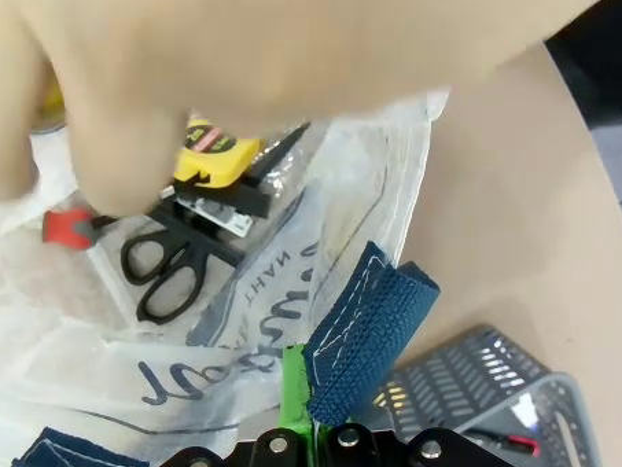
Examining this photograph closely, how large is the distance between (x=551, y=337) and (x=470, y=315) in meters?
0.086

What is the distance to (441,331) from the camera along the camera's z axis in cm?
39.7

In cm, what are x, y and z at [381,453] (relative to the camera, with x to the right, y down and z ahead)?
(1.5, 4.6, 9.7)

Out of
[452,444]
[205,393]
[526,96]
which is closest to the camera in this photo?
[452,444]

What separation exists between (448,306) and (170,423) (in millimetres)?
276

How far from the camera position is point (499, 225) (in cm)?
38.4

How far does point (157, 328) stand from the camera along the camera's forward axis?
384 mm

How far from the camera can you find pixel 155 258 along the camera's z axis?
37.6 cm

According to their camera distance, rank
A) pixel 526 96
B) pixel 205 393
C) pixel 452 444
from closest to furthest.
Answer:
pixel 452 444 → pixel 205 393 → pixel 526 96

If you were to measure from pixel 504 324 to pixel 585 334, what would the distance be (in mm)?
88

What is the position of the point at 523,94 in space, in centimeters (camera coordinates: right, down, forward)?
(17.3, -11.2, 36.7)

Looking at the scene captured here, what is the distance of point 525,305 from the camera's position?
0.396m

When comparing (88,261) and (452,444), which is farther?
(88,261)

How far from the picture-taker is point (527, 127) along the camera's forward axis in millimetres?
372

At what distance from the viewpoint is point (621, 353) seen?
1.335 feet

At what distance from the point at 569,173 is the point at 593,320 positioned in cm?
13.6

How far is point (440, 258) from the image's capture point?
0.387 m

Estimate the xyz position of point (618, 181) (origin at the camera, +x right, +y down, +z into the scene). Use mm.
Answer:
(955, -163, 1333)

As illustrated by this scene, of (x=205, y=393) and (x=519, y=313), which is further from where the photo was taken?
(x=519, y=313)

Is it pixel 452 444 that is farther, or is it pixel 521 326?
pixel 521 326

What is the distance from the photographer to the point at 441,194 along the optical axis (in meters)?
0.379

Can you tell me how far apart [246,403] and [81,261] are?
255 mm

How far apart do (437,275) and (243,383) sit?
240 millimetres
